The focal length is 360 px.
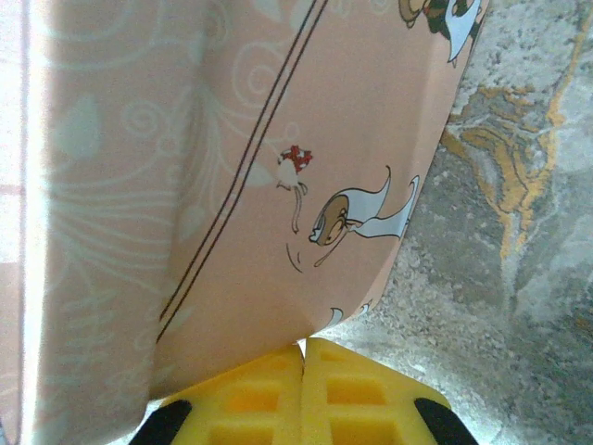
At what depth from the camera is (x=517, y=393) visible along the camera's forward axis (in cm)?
8.3

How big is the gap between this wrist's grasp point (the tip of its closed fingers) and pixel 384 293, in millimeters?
31

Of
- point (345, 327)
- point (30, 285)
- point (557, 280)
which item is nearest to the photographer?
point (30, 285)

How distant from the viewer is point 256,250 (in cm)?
6.8

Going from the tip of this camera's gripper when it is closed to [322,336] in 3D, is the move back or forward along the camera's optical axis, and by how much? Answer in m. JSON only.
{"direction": "forward", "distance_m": 0.029}

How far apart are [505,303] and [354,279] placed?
0.118 feet

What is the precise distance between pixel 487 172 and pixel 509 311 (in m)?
0.033

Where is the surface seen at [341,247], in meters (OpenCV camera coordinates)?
(0.011, 0.006, 0.088)

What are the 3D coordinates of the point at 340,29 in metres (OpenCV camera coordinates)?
(0.007, -0.033, 0.062)

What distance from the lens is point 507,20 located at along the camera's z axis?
0.080 meters

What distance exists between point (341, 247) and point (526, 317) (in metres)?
0.044

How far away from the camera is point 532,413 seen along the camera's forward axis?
81 mm

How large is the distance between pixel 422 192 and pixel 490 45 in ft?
0.121

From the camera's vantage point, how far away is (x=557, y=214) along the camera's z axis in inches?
2.98

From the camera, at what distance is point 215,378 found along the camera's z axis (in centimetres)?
7.2

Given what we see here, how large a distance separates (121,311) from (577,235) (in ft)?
0.283

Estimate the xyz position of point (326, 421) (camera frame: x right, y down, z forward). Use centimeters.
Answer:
(0.5, 3.2, 5.7)

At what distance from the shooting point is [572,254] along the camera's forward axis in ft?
0.244

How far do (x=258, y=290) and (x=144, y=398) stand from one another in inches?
1.05

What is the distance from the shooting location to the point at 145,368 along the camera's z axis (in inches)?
2.26

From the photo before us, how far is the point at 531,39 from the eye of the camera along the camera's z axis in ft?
0.253

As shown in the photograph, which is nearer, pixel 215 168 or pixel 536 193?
pixel 215 168

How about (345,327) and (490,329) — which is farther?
(345,327)

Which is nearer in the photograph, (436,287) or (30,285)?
(30,285)

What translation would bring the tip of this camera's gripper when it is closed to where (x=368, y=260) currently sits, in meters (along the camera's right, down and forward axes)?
(0.018, -0.025, 0.005)

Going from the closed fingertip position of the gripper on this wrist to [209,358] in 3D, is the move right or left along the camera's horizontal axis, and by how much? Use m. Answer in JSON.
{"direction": "left", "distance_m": 0.018}

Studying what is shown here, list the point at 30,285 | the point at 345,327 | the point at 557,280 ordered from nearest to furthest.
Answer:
the point at 30,285 → the point at 557,280 → the point at 345,327
